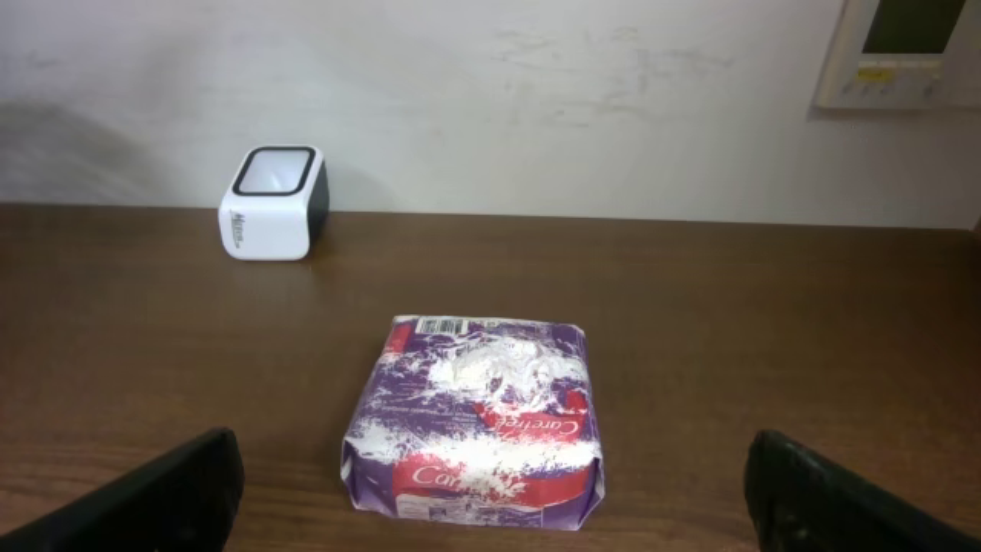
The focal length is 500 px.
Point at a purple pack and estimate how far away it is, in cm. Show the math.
Position in the image: (471, 445)
Endpoints: (354, 415), (596, 427)
Size in pixels = sqrt((596 - 354)^2 + (427 - 415)^2) = 242 px
True size ≈ 12.3 cm
Distance = focal length * true size / size in pixels = 500 * 12.3 / 242 = 25.4 cm
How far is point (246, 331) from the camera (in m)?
0.414
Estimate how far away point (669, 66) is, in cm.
53.5
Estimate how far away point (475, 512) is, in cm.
25.6
